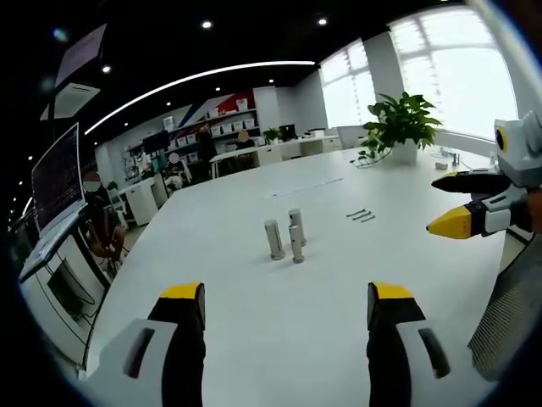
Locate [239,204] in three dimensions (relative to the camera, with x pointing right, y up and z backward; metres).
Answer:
(-0.134, 0.005, -0.554)

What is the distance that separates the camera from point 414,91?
1655 mm

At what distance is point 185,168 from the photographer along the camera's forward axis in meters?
4.178

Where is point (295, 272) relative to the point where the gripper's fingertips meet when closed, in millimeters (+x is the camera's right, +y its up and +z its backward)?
(16, -39, -136)

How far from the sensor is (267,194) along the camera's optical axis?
0.596 metres

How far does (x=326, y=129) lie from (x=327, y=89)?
1114 millimetres

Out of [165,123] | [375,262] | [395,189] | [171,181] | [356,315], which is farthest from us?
[165,123]

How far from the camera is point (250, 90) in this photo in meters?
4.890

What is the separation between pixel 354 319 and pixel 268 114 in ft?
19.244

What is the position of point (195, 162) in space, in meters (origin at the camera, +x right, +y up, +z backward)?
(-2.527, 1.284, -4.701)

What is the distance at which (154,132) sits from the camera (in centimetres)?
414.7

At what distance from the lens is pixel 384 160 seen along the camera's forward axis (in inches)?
32.00

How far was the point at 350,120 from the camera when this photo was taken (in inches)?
136.50

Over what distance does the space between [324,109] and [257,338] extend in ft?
16.528

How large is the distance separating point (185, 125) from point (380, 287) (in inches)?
228.78

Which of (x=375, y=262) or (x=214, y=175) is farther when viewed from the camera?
(x=214, y=175)

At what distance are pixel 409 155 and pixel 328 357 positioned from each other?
0.860m

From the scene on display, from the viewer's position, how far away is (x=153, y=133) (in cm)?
413.8

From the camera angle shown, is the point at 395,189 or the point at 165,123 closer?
the point at 395,189

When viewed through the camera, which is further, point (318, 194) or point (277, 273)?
point (318, 194)

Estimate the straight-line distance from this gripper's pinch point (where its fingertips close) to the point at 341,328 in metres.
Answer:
0.102

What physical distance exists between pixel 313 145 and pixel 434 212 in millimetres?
3500

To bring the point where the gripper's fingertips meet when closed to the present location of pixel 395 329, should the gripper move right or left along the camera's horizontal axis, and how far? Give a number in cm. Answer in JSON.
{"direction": "right", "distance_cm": 4.6}

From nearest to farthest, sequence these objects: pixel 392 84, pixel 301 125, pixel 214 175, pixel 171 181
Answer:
1. pixel 392 84
2. pixel 214 175
3. pixel 171 181
4. pixel 301 125

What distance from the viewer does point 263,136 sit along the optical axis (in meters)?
3.607

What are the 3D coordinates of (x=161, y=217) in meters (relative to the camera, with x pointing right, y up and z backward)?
(-0.463, -0.042, -0.577)

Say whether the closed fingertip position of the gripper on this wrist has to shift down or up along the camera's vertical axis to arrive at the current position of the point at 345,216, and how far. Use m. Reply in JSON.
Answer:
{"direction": "up", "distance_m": 0.036}
